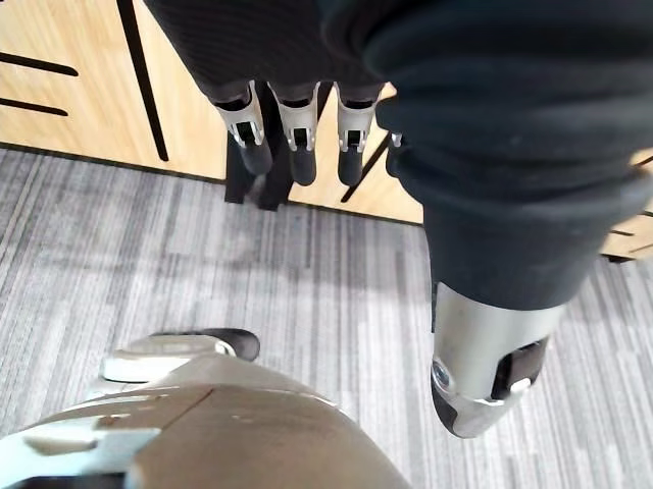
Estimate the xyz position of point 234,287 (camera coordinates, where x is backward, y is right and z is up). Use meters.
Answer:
(-0.616, -0.203, -0.069)

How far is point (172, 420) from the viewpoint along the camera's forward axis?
0.422ft

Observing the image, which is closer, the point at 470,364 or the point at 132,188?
the point at 470,364

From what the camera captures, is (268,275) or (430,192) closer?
(430,192)

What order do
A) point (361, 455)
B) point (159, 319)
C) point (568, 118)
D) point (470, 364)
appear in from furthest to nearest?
point (159, 319) → point (361, 455) → point (470, 364) → point (568, 118)

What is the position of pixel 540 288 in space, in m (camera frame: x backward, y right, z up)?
(-0.061, 0.041, -0.007)

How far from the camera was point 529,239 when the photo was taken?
56 millimetres

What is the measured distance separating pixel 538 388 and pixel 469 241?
92.9 cm

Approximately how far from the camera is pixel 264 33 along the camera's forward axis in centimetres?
6.2

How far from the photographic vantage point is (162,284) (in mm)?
578

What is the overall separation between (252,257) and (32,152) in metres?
0.47

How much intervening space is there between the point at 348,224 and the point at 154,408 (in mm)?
641

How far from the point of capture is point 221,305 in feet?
1.95

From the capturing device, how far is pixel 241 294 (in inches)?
24.23

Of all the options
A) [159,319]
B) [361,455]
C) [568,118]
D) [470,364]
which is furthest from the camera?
[159,319]

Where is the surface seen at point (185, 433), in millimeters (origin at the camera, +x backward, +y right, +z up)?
(-117, -57, -69)

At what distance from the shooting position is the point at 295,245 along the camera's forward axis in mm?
691

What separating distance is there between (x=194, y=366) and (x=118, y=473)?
176 mm

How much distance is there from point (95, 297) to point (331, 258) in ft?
1.47

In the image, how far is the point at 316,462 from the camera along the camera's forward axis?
10.8 cm

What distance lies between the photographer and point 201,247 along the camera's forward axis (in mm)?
627

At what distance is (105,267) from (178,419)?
56.2cm
